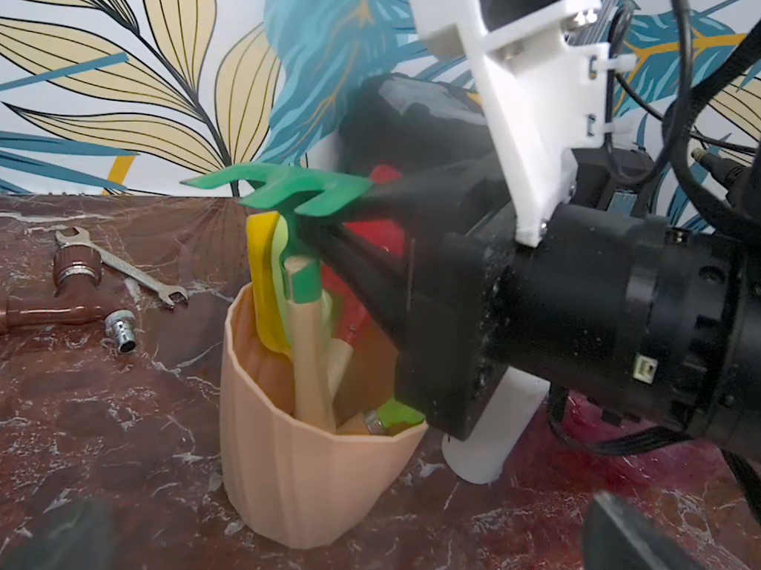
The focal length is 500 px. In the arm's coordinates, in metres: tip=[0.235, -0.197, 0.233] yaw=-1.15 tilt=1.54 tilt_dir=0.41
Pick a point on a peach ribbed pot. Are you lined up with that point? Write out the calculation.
Peach ribbed pot: pixel (302, 471)
Where the gripper would land, going straight down: below the picture
Offset right in the picture ≈ 0.021 m
Offset up in the picture ≈ 0.112 m
Picture right, in the arm's axes = (cos(yaw), sin(yaw)) = (cos(-1.15), sin(-1.15)) = (0.408, -0.913)
Picture up, in the arm's axes = (-sin(yaw), cos(yaw)) = (0.913, 0.408)
Move = offset right · picture right + offset up · picture up = 0.021 · (0.408, -0.913) + 0.112 · (0.913, 0.408) = (0.111, 0.027) m
Goal = tip + move = (0.235, -0.197) + (0.111, 0.027) = (0.346, -0.170) m
Distance to move = √(0.111² + 0.027²) = 0.114 m
Lined up (within 0.02 m)? 0.114 ≥ 0.02, so no
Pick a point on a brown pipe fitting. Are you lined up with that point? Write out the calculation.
Brown pipe fitting: pixel (48, 315)
Where the gripper would land, going straight down: below the picture
Offset right in the picture ≈ -0.176 m
Offset up in the picture ≈ 0.258 m
Picture right, in the arm's axes = (cos(yaw), sin(yaw)) = (cos(-1.15), sin(-1.15)) = (0.408, -0.913)
Picture up, in the arm's axes = (-sin(yaw), cos(yaw)) = (0.913, 0.408)
Move = offset right · picture right + offset up · picture up = -0.176 · (0.408, -0.913) + 0.258 · (0.913, 0.408) = (0.164, 0.266) m
Goal = tip + move = (0.235, -0.197) + (0.164, 0.266) = (0.399, 0.069) m
Distance to move = √(0.164² + 0.266²) = 0.312 m
Lined up (within 0.02 m)? 0.312 ≥ 0.02, so no
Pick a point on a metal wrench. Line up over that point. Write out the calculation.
Metal wrench: pixel (121, 264)
Where the gripper would land, going straight down: below the picture
Offset right in the picture ≈ -0.152 m
Offset up in the picture ≈ 0.348 m
Picture right, in the arm's axes = (cos(yaw), sin(yaw)) = (cos(-1.15), sin(-1.15)) = (0.408, -0.913)
Picture up, in the arm's axes = (-sin(yaw), cos(yaw)) = (0.913, 0.408)
Move = offset right · picture right + offset up · picture up = -0.152 · (0.408, -0.913) + 0.348 · (0.913, 0.408) = (0.256, 0.281) m
Goal = tip + move = (0.235, -0.197) + (0.256, 0.281) = (0.491, 0.084) m
Distance to move = √(0.256² + 0.281²) = 0.380 m
Lined up before moving (within 0.02 m)? 0.380 ≥ 0.02, so no
